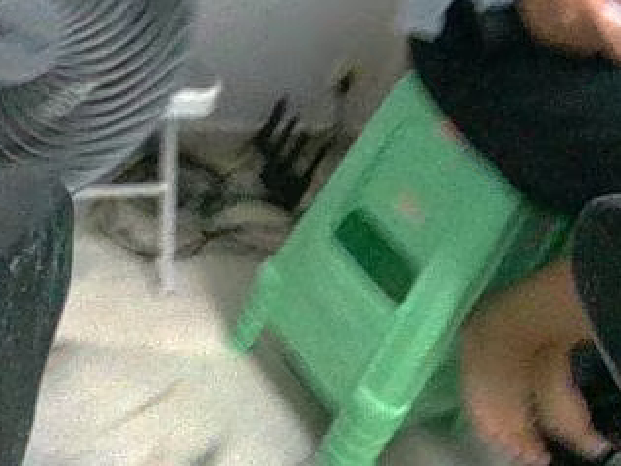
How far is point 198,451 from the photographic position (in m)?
1.129

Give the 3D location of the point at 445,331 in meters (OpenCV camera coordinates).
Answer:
(0.179, 0.130, 1.089)

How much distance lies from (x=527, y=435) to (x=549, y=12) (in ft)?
1.736

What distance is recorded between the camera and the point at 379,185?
3.741ft

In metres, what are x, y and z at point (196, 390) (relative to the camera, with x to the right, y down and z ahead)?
(-0.171, 0.234, 1.211)

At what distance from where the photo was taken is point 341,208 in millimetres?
1175

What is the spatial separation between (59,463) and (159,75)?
66.1 centimetres

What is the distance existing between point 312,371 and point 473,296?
0.920 ft

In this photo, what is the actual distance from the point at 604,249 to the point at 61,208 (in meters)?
0.064

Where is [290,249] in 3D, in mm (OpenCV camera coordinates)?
(-31, 24, 1235)

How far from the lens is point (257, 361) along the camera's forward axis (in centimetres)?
131.8

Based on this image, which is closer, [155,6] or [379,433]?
[155,6]

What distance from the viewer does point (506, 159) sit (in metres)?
0.958

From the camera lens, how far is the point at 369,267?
115.5cm

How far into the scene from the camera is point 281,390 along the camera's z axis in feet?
4.231

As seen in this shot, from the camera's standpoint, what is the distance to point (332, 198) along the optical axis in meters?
1.186

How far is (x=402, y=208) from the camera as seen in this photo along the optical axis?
111.1 centimetres

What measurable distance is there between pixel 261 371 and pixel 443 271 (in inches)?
15.51

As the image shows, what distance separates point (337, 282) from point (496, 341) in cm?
23.8
